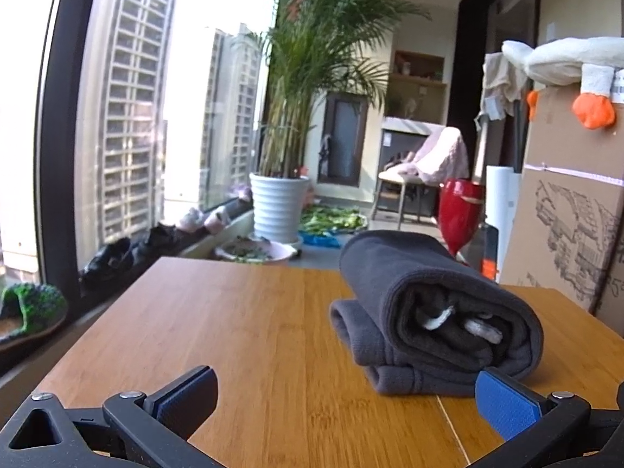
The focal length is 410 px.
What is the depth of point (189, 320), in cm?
31.9
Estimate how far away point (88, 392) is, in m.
0.21
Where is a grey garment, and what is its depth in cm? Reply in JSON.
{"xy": [399, 274], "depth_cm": 23.1}
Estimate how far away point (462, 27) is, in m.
3.40
